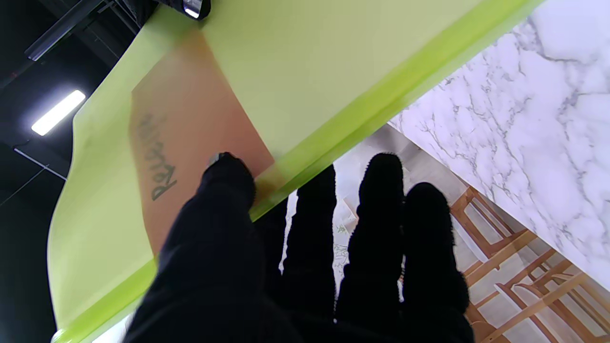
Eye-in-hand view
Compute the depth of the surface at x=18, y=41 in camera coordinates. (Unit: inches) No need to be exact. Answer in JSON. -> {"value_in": 112}
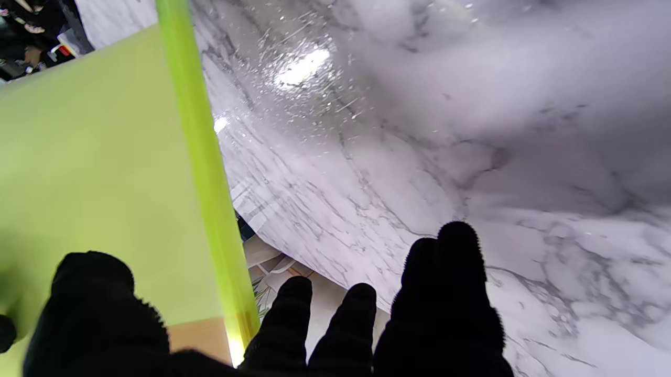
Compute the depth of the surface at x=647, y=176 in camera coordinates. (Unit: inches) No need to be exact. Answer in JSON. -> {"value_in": 4}
